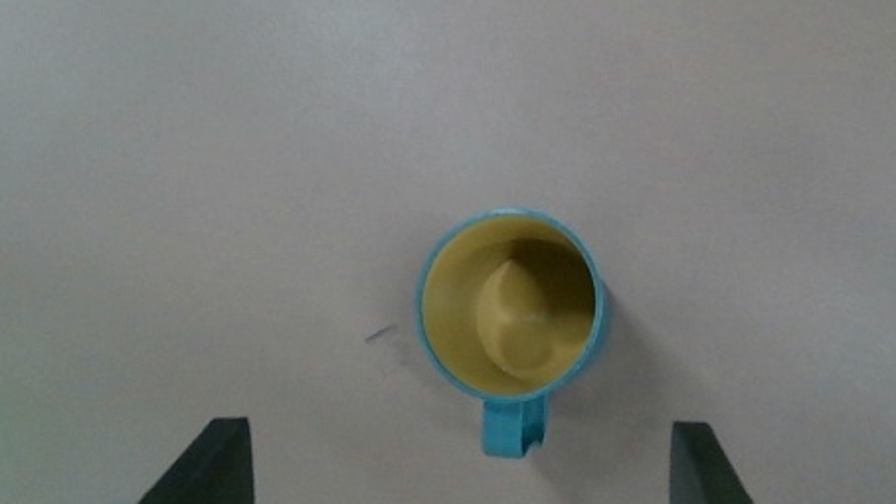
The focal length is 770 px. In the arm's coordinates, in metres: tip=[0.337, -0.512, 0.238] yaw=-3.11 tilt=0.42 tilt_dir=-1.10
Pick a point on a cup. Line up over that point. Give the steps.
Cup: pixel (513, 295)
Spot straight below the gripper: (583, 432)
Gap right in the image ~ -0.035 m
Gap up in the image ~ 0.073 m
Image right, in the arm's axes = (cos(yaw), sin(yaw)) = (cos(-3.11), sin(-3.11)) = (-1.000, -0.032)
Image up, in the arm's axes = (-sin(yaw), cos(yaw)) = (0.032, -1.000)
Move = gap right * image right + gap up * image up = -0.035 * (-1.000, -0.032) + 0.073 * (0.032, -1.000) = (0.037, -0.072) m
New position = tip + move = (0.337, -0.512) + (0.037, -0.072) = (0.374, -0.584) m
Distance to move = sqrt(0.037**2 + (-0.072)**2) = 0.081 m
Lined up before the move (within 0.02 m)? 0.081 >= 0.02, so no
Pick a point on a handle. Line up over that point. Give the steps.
Handle: pixel (513, 427)
Spot straight below the gripper: (583, 432)
Gap right in the image ~ -0.021 m
Gap up in the image ~ 0.005 m
Image right, in the arm's axes = (cos(yaw), sin(yaw)) = (cos(-3.11), sin(-3.11)) = (-1.000, -0.032)
Image up, in the arm's axes = (-sin(yaw), cos(yaw)) = (0.032, -1.000)
Move = gap right * image right + gap up * image up = -0.021 * (-1.000, -0.032) + 0.005 * (0.032, -1.000) = (0.021, -0.004) m
New position = tip + move = (0.337, -0.512) + (0.021, -0.004) = (0.358, -0.516) m
Distance to move = sqrt(0.021**2 + (-0.004)**2) = 0.021 m
Lined up before the move (within 0.02 m)? 0.021 >= 0.02, so no
